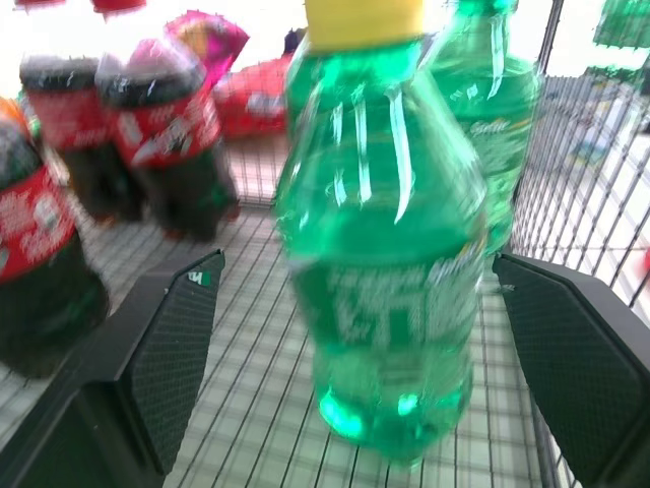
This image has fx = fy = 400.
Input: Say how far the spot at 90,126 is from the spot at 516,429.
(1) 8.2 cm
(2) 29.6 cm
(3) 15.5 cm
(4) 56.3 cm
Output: (2) 29.6 cm
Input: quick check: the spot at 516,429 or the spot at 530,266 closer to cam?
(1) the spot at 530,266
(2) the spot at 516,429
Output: (1) the spot at 530,266
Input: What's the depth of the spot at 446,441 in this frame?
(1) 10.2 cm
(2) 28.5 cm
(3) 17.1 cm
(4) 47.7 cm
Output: (3) 17.1 cm
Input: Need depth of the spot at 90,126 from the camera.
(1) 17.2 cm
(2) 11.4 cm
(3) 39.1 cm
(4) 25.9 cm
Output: (4) 25.9 cm
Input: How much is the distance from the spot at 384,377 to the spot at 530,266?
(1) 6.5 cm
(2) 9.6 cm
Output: (1) 6.5 cm
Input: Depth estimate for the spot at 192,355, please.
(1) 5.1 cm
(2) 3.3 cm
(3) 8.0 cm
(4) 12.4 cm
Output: (3) 8.0 cm
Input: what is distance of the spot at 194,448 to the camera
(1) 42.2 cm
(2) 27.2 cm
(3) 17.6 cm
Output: (3) 17.6 cm
